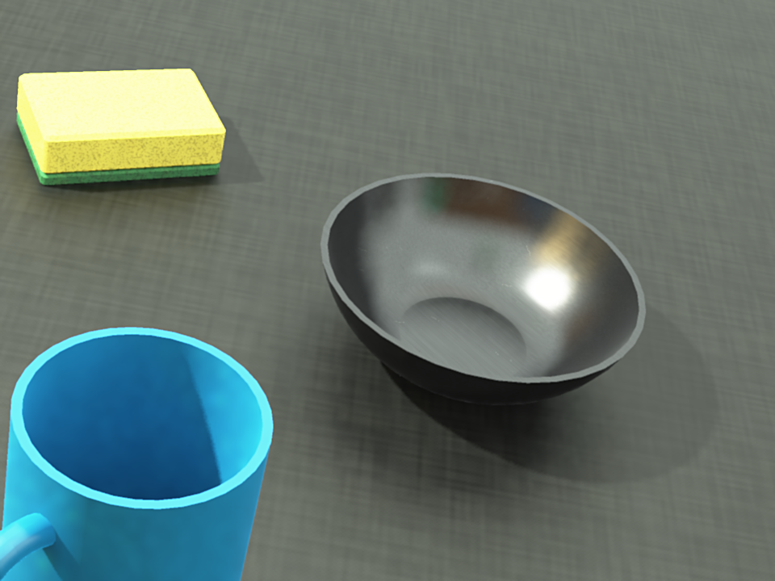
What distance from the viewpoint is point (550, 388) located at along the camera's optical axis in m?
0.603

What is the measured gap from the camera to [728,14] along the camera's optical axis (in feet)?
3.314

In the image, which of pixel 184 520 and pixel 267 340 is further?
pixel 267 340

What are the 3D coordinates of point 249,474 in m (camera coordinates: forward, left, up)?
(0.426, 0.039, -0.052)

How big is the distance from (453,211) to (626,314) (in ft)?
0.328

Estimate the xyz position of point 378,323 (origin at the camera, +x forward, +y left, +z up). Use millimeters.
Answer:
(666, 4, -15)

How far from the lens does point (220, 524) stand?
42.8cm

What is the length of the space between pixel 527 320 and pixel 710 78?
1.024 feet

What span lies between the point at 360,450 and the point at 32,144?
231 mm

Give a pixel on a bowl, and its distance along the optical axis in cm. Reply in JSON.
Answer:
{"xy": [479, 287], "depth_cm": 70.2}

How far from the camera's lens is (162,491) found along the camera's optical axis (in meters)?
0.505

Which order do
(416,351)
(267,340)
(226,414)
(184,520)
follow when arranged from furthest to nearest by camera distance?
(267,340) → (416,351) → (226,414) → (184,520)

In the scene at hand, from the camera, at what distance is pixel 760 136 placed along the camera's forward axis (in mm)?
885

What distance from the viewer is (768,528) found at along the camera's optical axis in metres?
0.621

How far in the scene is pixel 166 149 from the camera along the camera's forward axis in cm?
71.6

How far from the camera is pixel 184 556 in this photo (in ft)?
1.399

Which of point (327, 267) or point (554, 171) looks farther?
point (554, 171)

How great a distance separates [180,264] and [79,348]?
22.4 cm
